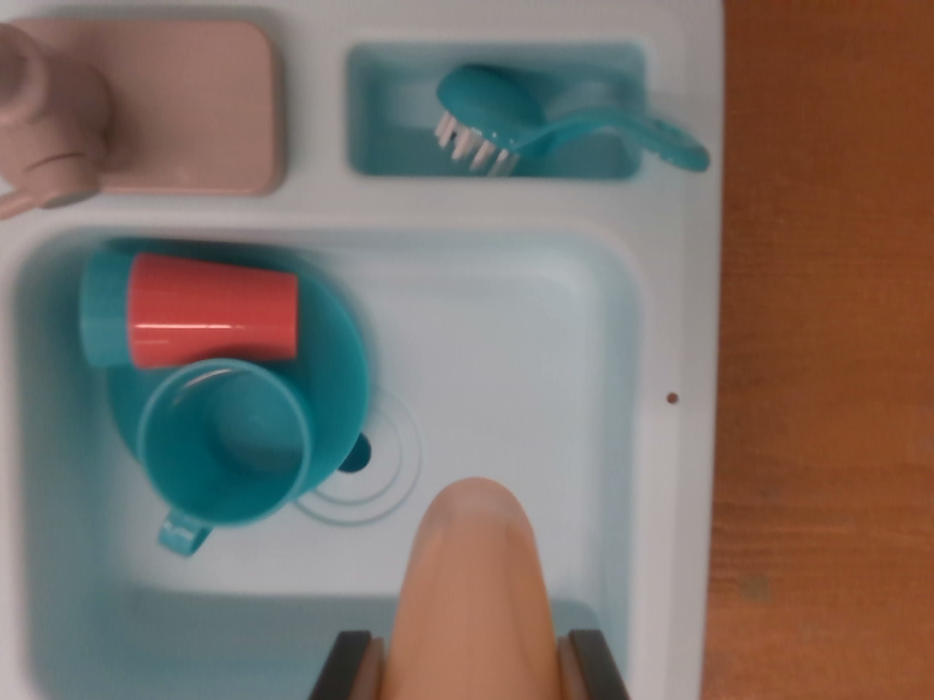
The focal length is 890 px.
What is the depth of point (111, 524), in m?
0.345
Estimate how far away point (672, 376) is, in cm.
28.6
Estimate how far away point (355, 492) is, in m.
0.353
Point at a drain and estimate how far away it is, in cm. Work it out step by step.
Location: (377, 474)
Endpoints: (334, 523), (411, 414)
Span in the image = √((411 - 334)² + (523 - 414)²) = 133 px
True span ≈ 5.3 cm
Depth = focal length · true span / span in the image = 890 · 5.3 / 133 = 35.5 cm
